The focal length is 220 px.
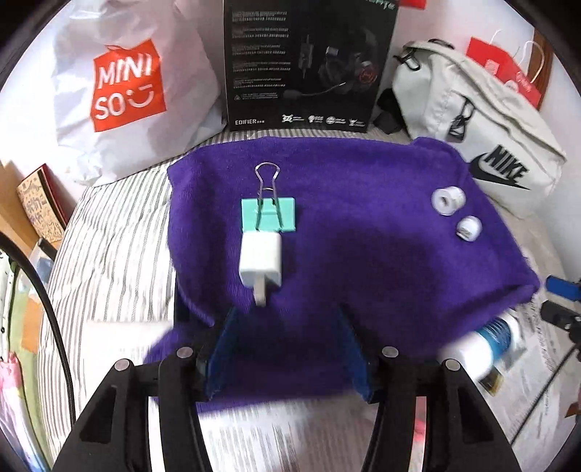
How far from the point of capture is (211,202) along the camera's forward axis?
17.7 cm

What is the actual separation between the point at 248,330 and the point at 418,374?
104 mm

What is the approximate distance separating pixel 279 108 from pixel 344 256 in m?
0.22

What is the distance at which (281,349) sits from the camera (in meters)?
0.13

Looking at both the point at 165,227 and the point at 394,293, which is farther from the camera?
the point at 165,227

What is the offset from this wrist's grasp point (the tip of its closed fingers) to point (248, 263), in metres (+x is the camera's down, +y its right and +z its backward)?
(-0.028, -0.023, -0.003)

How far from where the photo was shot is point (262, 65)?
19.6 centimetres

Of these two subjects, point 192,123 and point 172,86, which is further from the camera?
point 192,123

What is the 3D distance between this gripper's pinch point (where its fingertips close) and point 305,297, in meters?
0.02

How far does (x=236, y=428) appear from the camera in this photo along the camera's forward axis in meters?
0.10

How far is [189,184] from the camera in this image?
0.534 ft

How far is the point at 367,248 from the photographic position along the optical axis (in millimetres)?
175

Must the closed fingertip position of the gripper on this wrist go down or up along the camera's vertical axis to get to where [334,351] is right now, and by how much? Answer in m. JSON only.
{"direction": "down", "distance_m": 0.029}

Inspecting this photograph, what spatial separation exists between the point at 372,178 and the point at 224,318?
208 millimetres

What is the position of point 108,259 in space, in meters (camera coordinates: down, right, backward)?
(0.006, -0.170, -0.163)

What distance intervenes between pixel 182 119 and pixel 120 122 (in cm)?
7.3

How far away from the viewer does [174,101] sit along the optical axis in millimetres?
166

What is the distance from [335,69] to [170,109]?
20.3 cm

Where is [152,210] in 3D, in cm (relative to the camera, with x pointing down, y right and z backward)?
(-4.3, -13.8, -19.6)

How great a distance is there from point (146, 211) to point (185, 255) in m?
0.12

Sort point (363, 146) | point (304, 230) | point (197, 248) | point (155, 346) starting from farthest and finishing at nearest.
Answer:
point (363, 146) → point (304, 230) → point (197, 248) → point (155, 346)

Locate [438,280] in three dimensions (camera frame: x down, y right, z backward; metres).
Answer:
(0.025, 0.133, -0.161)

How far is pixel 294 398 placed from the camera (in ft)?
0.39

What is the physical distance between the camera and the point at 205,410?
4.26 inches

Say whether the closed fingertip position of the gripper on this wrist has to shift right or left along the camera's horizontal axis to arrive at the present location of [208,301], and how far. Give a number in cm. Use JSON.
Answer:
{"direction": "left", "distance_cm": 4.6}

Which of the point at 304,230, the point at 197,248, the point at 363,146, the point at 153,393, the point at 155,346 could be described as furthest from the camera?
the point at 363,146

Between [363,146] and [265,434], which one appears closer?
[265,434]
